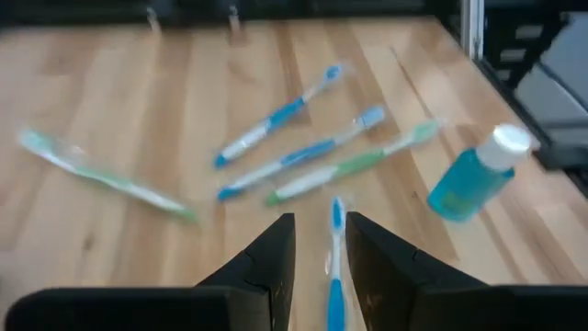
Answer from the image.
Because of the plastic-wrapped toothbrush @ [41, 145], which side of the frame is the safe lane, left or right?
right
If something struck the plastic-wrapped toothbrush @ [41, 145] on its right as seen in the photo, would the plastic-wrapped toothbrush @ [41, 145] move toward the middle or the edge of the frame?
the edge
